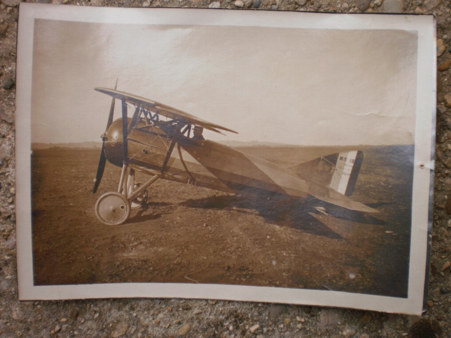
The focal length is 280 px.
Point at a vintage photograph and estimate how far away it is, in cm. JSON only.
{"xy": [226, 152], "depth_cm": 11.6}
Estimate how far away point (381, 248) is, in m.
0.116
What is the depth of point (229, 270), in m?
0.116
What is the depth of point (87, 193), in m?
0.115
